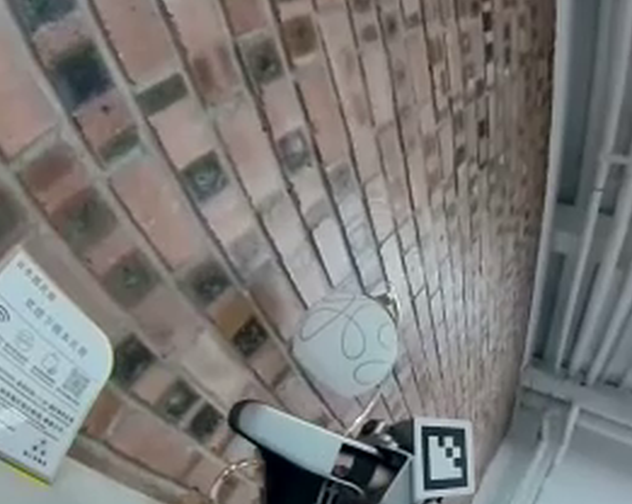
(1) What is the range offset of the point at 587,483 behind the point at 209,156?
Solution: 1507 mm
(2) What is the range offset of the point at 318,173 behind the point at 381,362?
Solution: 108 mm
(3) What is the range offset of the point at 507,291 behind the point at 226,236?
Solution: 946 mm
